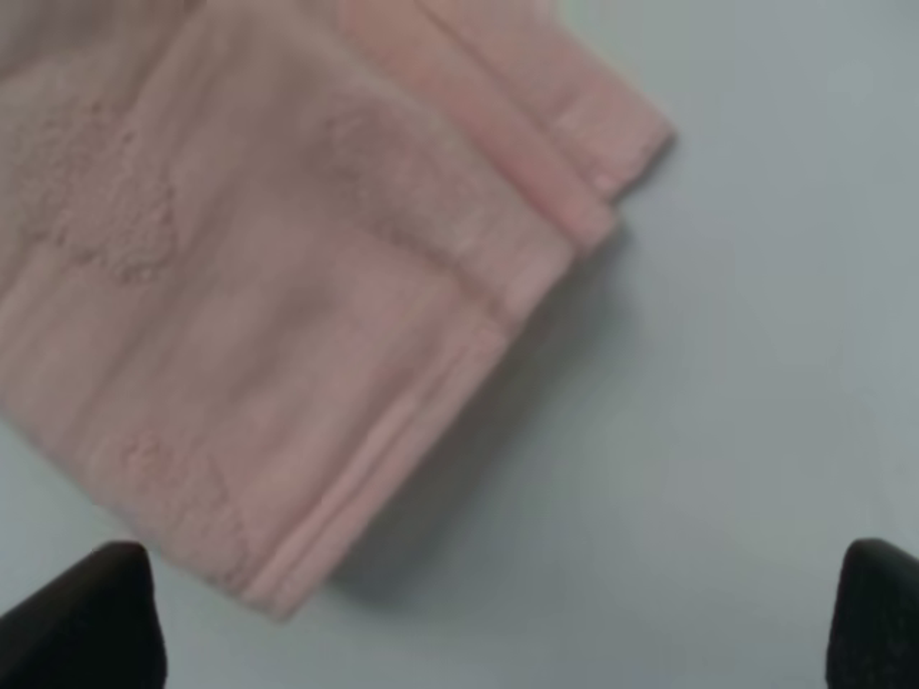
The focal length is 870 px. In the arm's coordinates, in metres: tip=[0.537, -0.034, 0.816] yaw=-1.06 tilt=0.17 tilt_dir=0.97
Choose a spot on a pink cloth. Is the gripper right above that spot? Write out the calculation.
Pink cloth: pixel (269, 272)
Going straight down, the gripper lands at: (488, 393)
Gap right in the picture ≈ -0.045 m
Gap up in the picture ≈ 0.030 m
Picture right, in the arm's axes = (cos(yaw), sin(yaw)) = (cos(-1.06), sin(-1.06)) = (0.489, -0.872)
Picture up, in the arm's axes = (-sin(yaw), cos(yaw)) = (0.872, 0.489)
Move = gap right × picture right + gap up × picture up = -0.045 × (0.489, -0.872) + 0.030 × (0.872, 0.489) = (0.004, 0.054) m
Goal = tip + move = (0.537, -0.034) + (0.004, 0.054) = (0.541, 0.020) m
Distance to move = √(0.004² + 0.054²) = 0.054 m
Lined up (within 0.02 m)? 0.054 ≥ 0.02, so no
